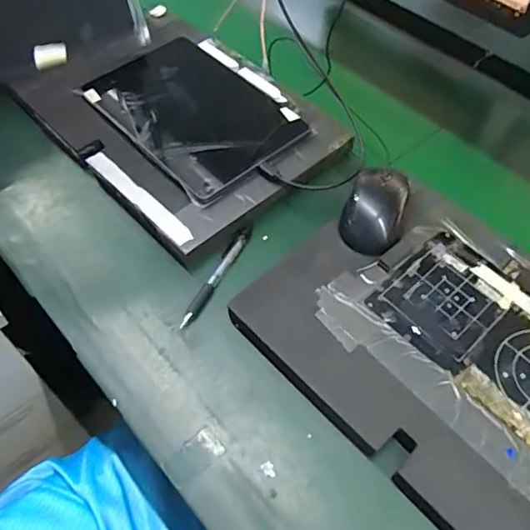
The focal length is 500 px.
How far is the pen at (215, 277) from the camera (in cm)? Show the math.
Opposite edges: (250, 226), (181, 329)
Actual span across the line of sight ≈ 12.9 cm
Span in pixels = √((250 − 181)² + (329 − 226)²) = 124 px
Distance from the camera = focal length × actual span ÷ span in pixels = 500 × 12.9 ÷ 124 = 52.0 cm
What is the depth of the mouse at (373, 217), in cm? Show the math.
Opposite edges: (373, 168), (373, 256)
Actual span across the line of sight ≈ 9.3 cm
Span in pixels = 256 − 168 = 88 px
Distance from the camera = focal length × actual span ÷ span in pixels = 500 × 9.3 ÷ 88 = 52.8 cm
